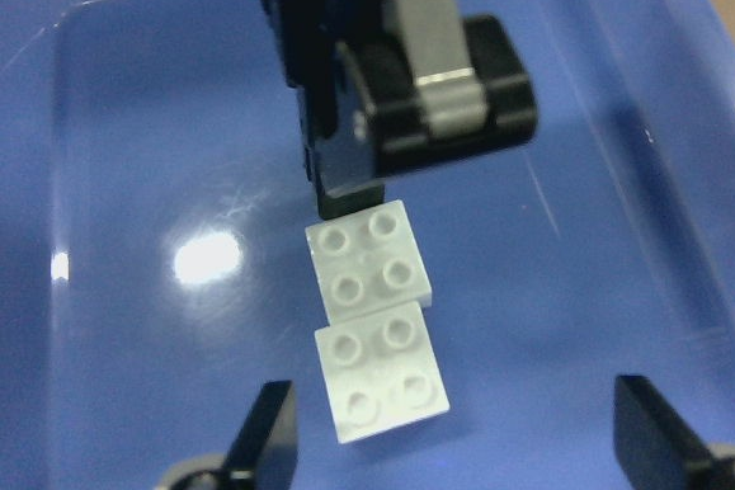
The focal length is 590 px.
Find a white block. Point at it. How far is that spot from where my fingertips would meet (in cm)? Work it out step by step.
Where the fingertips would meet: at (452, 398), depth: about 16.0 cm
White block: at (378, 366), depth: about 16.6 cm
Forward = object depth - fingertip depth = 16.6 - 16.0 = 0.6 cm
Right of the fingertips: about -2.0 cm
Down from the fingertips: about -0.7 cm
Total distance = sqrt(forward^2 + right^2 + down^2) = sqrt(0.6^2 + (-2.0)^2 + (-0.7)^2) = 2.2 cm
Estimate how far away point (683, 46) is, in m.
0.198
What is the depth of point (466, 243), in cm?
20.1
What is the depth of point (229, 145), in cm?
21.8
